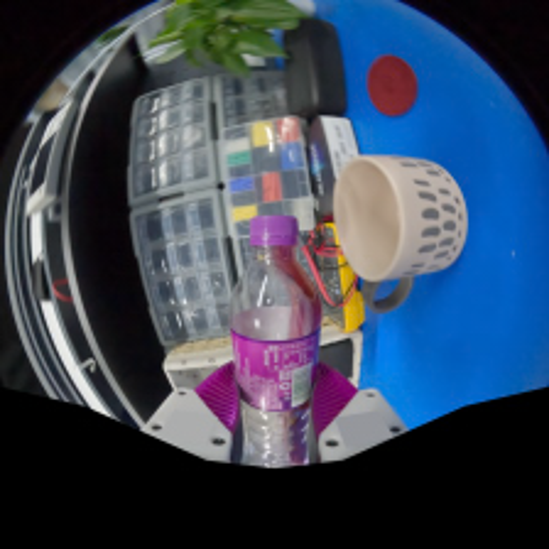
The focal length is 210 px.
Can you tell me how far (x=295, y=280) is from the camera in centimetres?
10.7

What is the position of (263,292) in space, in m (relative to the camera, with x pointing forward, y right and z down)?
(0.104, -0.006, 0.009)

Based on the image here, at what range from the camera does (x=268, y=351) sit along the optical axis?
101 mm

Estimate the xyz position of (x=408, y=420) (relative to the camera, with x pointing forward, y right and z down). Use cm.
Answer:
(27.7, 26.1, 28.8)

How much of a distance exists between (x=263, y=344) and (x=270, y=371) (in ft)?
0.054

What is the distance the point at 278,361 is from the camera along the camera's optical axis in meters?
0.102

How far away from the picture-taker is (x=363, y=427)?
0.064 m

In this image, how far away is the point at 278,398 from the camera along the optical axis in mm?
107

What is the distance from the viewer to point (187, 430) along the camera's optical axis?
0.063 metres

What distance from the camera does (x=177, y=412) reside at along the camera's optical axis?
0.074 m

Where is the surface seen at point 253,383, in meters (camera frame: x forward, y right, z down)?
(0.107, -0.012, 0.061)

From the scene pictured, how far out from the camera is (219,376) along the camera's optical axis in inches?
4.62

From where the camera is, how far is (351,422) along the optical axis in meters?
0.069

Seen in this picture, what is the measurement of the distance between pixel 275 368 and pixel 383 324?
1.097 feet

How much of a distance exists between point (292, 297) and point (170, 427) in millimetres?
84

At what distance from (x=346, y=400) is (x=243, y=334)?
0.063 metres

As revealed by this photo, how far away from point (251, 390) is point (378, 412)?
7.1 centimetres

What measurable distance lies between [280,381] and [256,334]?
0.030 meters
